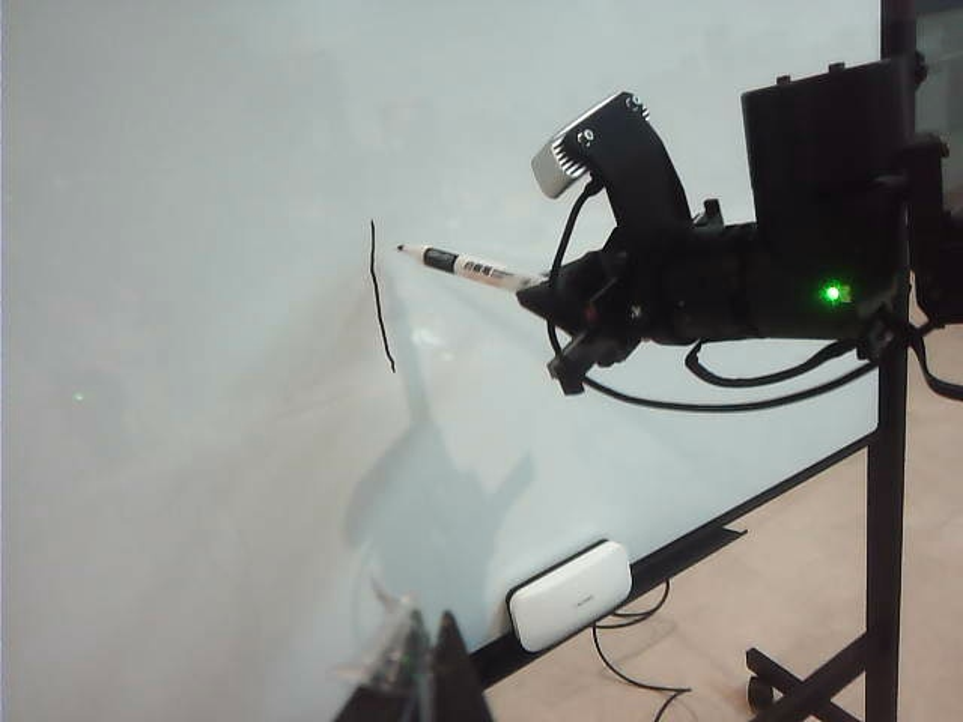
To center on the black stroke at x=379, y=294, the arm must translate left.
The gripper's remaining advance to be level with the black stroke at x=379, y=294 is 413 millimeters.
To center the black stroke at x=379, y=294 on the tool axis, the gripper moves 82 millimeters to the left and 126 millimeters down.
